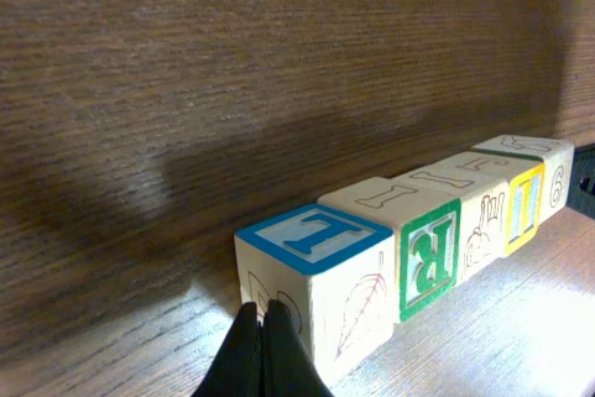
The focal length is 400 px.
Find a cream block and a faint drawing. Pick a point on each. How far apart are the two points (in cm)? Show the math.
Cream block: pixel (316, 254), depth ≈ 9.2 cm
Faint drawing: pixel (368, 298), depth ≈ 9.6 cm
Difference across the image ≈ 1.7 cm
Depth difference = 9.6 - 9.2 = 0.4 cm
Distance = √(difference across the image² + depth difference²) = √(1.7² + 0.4²) = 1.7 cm
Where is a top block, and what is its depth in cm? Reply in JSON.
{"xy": [549, 150], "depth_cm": 15.8}
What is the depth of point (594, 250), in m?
0.331
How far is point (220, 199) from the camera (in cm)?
10.3
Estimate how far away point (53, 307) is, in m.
0.084
